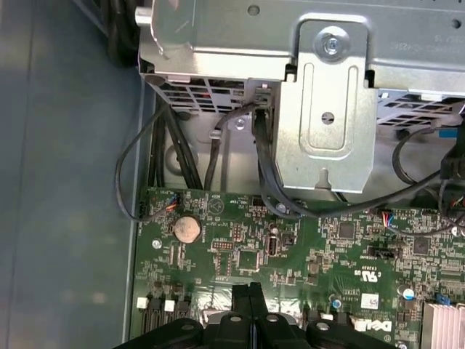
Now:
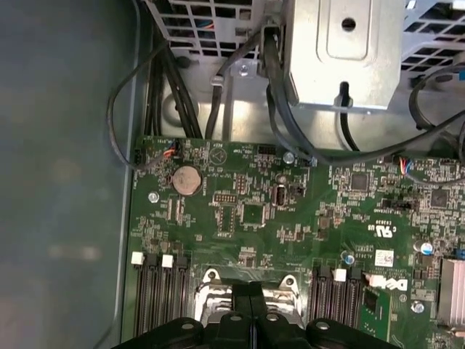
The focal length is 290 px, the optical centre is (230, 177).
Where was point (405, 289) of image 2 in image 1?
[389, 329]
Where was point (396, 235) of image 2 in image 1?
[381, 280]
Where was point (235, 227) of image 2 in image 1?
[231, 271]
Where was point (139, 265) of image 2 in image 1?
[143, 308]
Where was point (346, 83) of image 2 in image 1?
[326, 171]
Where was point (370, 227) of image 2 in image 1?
[356, 273]
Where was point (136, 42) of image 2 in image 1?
[140, 103]
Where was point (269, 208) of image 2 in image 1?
[262, 254]
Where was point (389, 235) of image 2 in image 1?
[374, 279]
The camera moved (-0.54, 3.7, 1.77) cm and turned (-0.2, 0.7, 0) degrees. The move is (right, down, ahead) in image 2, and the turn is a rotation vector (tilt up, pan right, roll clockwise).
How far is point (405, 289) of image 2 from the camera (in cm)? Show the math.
In image 1: (389, 329)
Lens distortion: small
Without the rotation = (389, 329) rotated by (0.2, -0.7, 0) degrees = (384, 327)
Disparity in y = 327 - 289 = 38 px
Pixels from centre = 327 - 177 = 150 px
Depth = (focal length * move down - pixels from centre * move ahead) / disparity = (290 * 3.7 - 150 * 1.77) / 38 = (1073 - 265.5) / 38 = 807.5 / 38 = 21.2 cm
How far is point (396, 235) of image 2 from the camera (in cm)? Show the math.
In image 1: (381, 280)
Lens distortion: small
Without the rotation = (381, 280) rotated by (0.2, -0.7, 0) degrees = (376, 278)
Disparity in y = 278 - 235 = 43 px
Pixels from centre = 278 - 177 = 101 px
Depth = (focal length * move down - pixels from centre * move ahead) / disparity = (290 * 3.7 - 101 * 1.77) / 43 = (1073 - 178.77) / 43 = 894.23 / 43 = 20.8 cm
